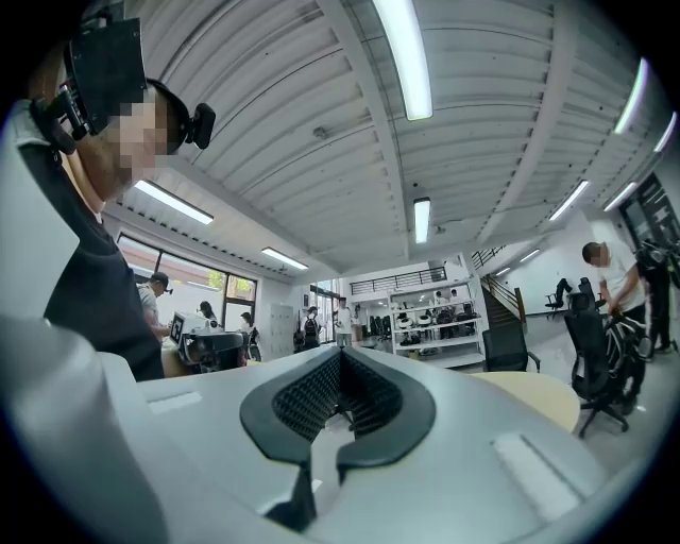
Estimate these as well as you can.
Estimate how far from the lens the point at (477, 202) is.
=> The point at (477, 202) is at a depth of 2.16 metres.
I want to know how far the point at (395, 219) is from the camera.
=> In this image, the depth of the point at (395, 219) is roughly 2.66 metres.
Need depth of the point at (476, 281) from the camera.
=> The range from the camera to the point at (476, 281) is 3.03 metres.
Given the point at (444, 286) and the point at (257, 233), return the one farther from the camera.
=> Comparing the point at (444, 286) with the point at (257, 233), the object at greater depth is the point at (444, 286).
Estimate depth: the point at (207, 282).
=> The camera is separated from the point at (207, 282) by 3.25 metres.
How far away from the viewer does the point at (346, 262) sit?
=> The distance between the lens and the point at (346, 262) is 4.48 metres.
